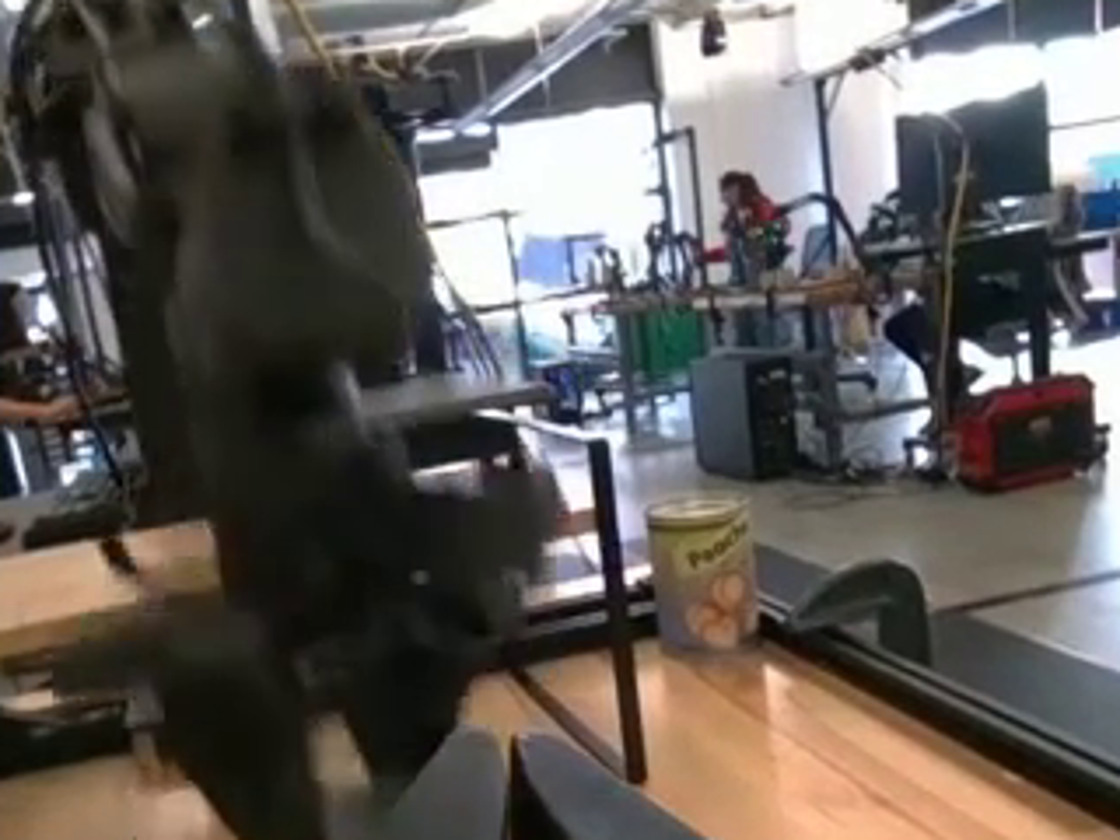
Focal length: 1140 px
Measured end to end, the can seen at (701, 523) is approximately 10 centimetres.
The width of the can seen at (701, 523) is 6 centimetres.
